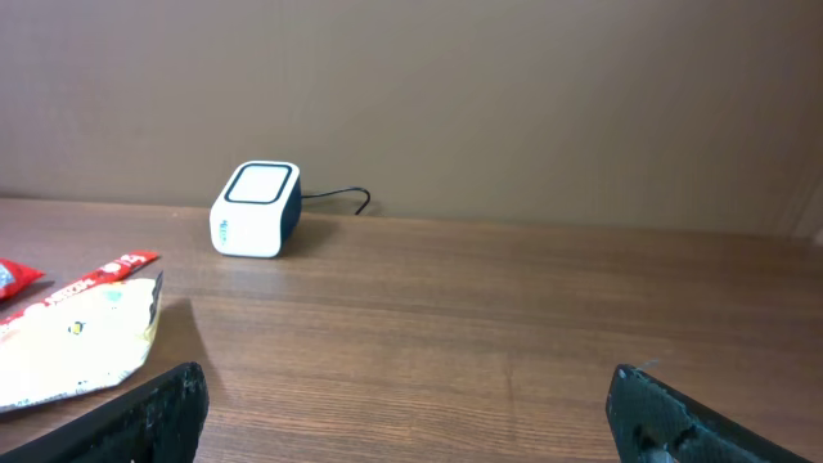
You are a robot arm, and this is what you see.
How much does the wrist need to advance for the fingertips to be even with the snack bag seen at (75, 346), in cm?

17.2 centimeters

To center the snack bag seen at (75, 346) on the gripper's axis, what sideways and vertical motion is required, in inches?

left: 9.9 inches; down: 5.4 inches

